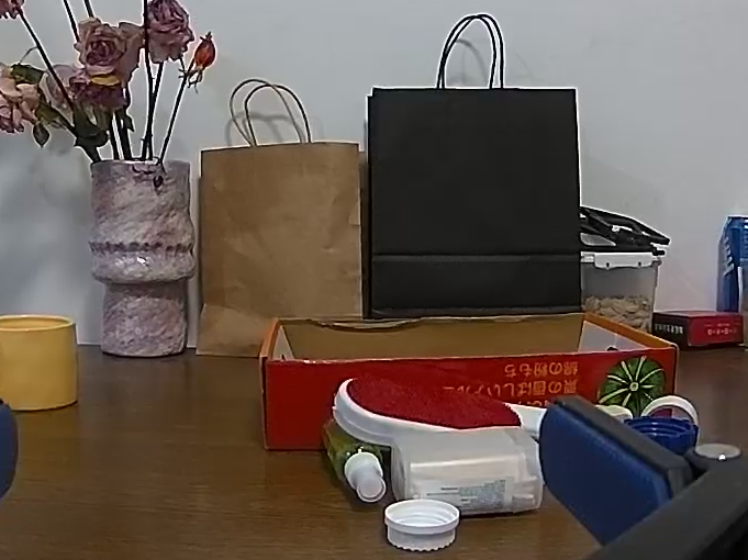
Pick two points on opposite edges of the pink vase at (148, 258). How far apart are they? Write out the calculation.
True size ≈ 12.4 cm
Edge pixels: (91, 258), (193, 258)
Size in the image = 193 - 91 = 102 px
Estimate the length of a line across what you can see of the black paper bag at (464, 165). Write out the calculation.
True size ≈ 25.1 cm
Edge pixels: (369, 168), (577, 162)
Size in the image = √((577 - 369)² + (168 - 162)²) = 208 px
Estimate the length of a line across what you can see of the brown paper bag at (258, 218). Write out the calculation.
True size ≈ 20.7 cm
Edge pixels: (199, 217), (360, 220)
Size in the image = √((360 - 199)² + (220 - 217)²) = 161 px
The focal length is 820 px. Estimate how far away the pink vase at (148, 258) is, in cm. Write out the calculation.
Depth = focal length · true size / size in the image = 820 · 12.4 / 102 = 99.7 cm
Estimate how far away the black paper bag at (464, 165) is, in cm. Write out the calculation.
Depth = focal length · true size / size in the image = 820 · 25.1 / 208 = 99.0 cm
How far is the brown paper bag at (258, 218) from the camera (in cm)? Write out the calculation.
Depth = focal length · true size / size in the image = 820 · 20.7 / 161 = 105.4 cm
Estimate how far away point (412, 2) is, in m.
1.058
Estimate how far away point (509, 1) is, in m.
1.047
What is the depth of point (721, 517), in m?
0.077
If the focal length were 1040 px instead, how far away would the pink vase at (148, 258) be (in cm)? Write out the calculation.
Depth = focal length · true size / size in the image = 1040 · 12.4 / 102 = 126.4 cm
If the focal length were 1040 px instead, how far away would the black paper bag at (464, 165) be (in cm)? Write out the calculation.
Depth = focal length · true size / size in the image = 1040 · 25.1 / 208 = 125.5 cm
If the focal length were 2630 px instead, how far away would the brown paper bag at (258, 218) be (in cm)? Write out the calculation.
Depth = focal length · true size / size in the image = 2630 · 20.7 / 161 = 338.1 cm
